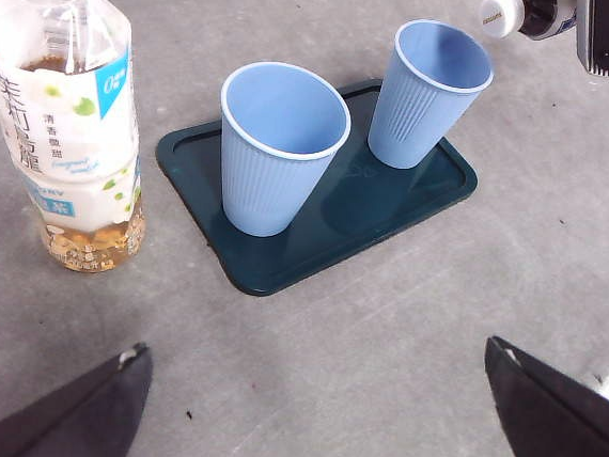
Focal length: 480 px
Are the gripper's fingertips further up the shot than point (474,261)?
No.

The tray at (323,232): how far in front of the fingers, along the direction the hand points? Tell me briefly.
26.8 cm.

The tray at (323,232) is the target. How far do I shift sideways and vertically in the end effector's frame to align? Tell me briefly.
Shift 0.1 cm right and 6.4 cm down.

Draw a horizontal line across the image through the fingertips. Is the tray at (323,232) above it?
Yes.

